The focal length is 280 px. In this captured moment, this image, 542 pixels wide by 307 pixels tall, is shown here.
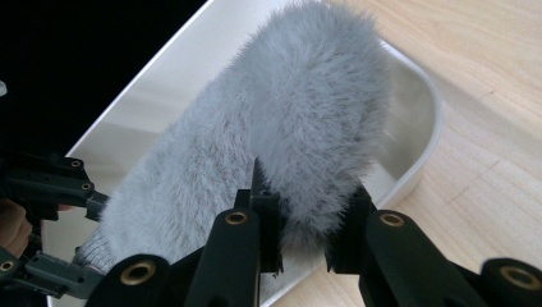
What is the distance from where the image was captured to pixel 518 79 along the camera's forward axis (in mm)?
193

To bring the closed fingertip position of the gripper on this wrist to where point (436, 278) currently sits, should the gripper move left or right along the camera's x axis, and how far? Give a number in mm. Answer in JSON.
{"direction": "right", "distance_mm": 21}

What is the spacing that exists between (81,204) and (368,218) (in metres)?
0.204

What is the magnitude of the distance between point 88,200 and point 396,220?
0.652 ft

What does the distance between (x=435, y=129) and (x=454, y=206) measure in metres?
0.100

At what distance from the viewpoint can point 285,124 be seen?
8.8 centimetres

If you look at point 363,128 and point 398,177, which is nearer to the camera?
point 363,128

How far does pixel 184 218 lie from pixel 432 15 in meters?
0.256

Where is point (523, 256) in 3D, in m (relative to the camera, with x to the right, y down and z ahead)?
(0.150, 0.061, 0.165)

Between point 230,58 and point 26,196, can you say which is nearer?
point 26,196

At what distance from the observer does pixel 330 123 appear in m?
0.081

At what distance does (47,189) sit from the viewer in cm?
18.9

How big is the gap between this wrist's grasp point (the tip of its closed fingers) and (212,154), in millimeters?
38

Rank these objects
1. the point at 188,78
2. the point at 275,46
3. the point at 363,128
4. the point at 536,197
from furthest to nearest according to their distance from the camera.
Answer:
the point at 188,78, the point at 536,197, the point at 275,46, the point at 363,128

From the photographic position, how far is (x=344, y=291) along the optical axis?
0.202 m

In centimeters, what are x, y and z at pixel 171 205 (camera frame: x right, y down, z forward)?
(-4.7, 2.5, 13.3)

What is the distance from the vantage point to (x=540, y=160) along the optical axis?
175mm

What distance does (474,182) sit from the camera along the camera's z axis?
0.611ft

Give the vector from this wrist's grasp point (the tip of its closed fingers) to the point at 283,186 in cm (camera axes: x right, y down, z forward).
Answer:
(-0.5, 0.3, -2.8)

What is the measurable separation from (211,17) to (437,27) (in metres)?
0.188

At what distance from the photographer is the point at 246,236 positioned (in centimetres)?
6.5

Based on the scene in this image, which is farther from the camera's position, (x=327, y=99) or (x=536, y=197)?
(x=536, y=197)

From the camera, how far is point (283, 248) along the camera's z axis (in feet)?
0.274

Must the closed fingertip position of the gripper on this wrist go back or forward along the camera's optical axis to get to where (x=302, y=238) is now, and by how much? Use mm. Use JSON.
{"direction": "back", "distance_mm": 31}

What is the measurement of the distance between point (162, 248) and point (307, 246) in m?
0.077

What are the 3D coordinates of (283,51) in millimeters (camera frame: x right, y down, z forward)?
(4, -35, 96)

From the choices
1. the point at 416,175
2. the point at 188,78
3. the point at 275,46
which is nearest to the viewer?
the point at 275,46
